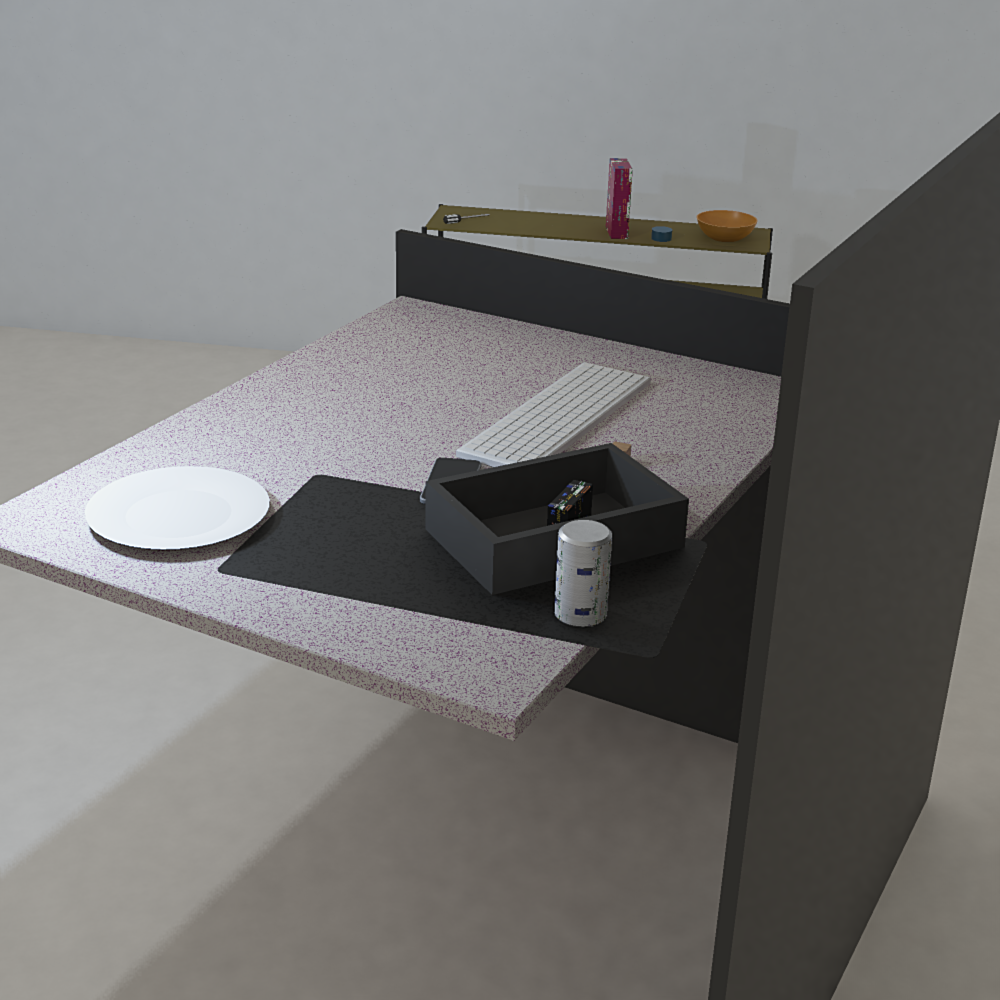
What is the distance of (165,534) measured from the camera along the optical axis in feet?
6.812

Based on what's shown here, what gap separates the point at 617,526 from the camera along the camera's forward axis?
201.5cm

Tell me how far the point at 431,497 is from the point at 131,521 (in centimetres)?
42.1

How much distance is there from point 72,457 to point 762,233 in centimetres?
192.2

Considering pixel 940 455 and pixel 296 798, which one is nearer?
pixel 940 455

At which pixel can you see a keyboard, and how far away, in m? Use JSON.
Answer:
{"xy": [555, 416], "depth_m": 2.439}

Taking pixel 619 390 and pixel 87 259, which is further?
pixel 87 259

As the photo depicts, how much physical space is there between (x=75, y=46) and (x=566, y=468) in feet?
9.868

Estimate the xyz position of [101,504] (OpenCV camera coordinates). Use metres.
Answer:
(-0.560, 0.006, 2.130)

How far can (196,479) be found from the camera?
2215mm

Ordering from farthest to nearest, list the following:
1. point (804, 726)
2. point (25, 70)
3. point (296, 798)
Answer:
1. point (25, 70)
2. point (296, 798)
3. point (804, 726)

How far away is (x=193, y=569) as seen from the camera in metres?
2.002

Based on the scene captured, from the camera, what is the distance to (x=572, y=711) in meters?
3.099

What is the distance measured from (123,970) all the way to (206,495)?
81.5cm

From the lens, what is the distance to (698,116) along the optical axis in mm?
4306

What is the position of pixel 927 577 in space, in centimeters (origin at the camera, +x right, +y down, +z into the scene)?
(63.5, 11.5, 225.2)

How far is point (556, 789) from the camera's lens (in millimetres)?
2869

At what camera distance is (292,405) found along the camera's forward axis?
8.181 feet
